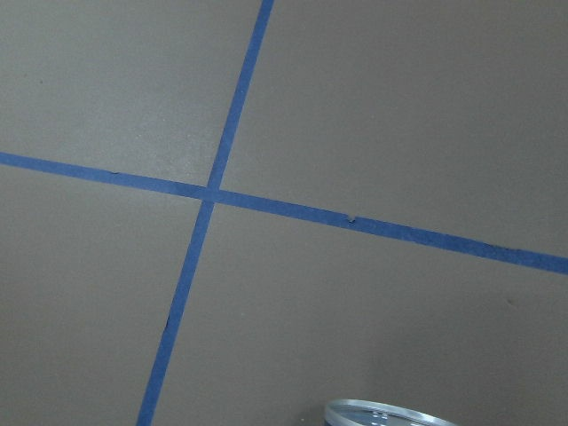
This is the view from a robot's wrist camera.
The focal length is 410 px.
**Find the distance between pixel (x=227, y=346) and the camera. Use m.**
Close to 0.27 m.

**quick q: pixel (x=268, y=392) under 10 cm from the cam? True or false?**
False

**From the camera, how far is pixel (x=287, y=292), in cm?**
27 cm, roughly.

